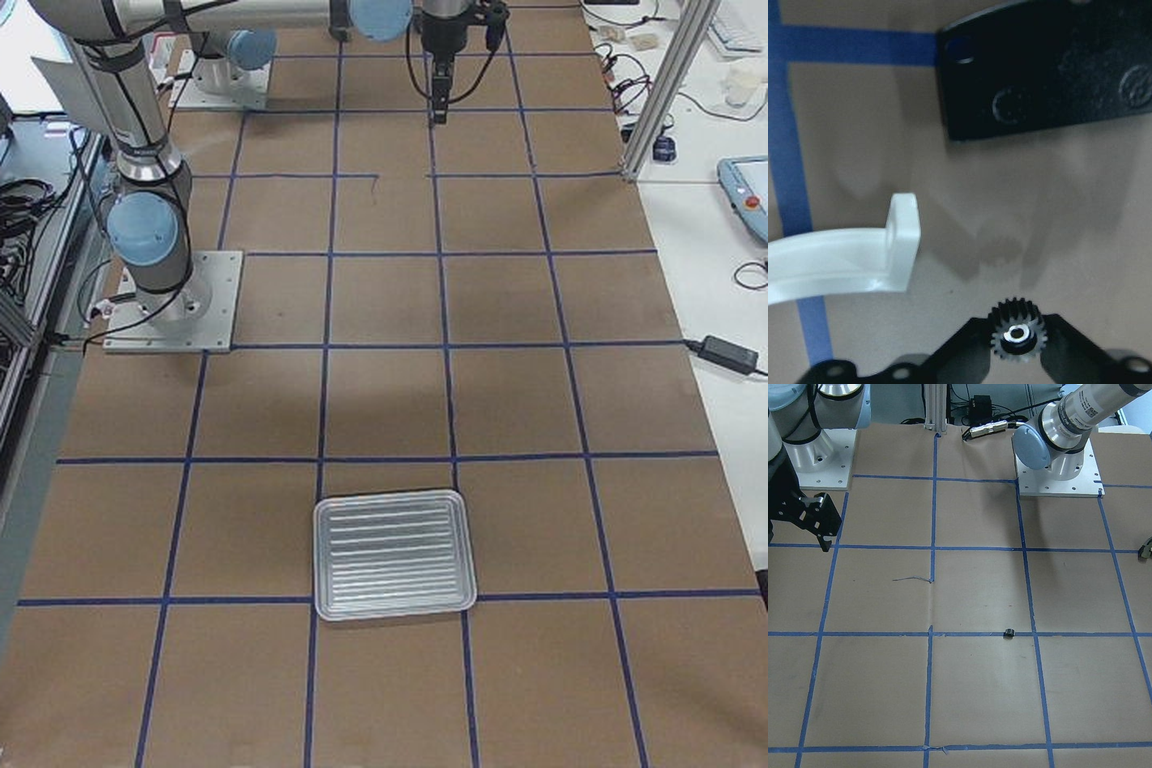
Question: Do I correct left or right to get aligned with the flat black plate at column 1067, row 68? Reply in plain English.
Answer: Right for the flat black plate at column 1067, row 68.

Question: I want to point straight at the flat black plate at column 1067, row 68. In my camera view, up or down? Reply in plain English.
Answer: Go up.

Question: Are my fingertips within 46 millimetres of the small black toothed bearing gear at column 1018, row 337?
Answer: Yes.

